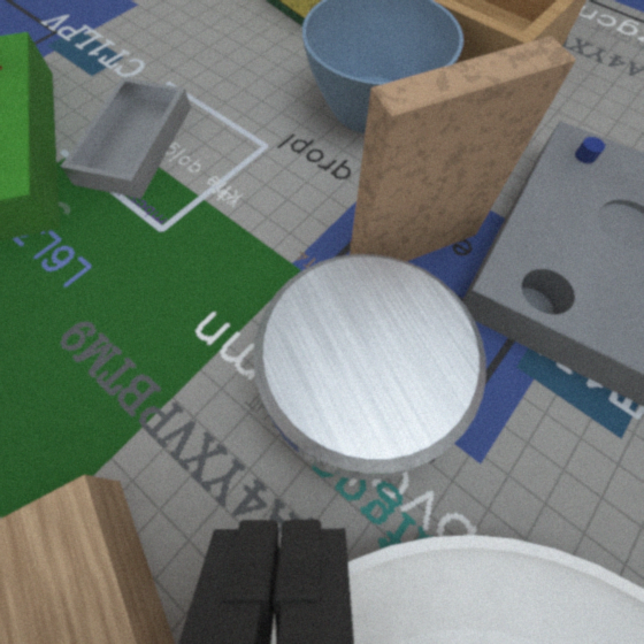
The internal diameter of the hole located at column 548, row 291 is 2.2 centimetres.
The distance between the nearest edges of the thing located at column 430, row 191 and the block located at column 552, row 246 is 0.9 centimetres.
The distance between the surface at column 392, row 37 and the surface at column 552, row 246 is 16.2 centimetres.
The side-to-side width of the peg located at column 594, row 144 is 1.0 centimetres.
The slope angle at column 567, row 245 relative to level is 0°.
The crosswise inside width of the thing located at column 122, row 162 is 3.3 centimetres.
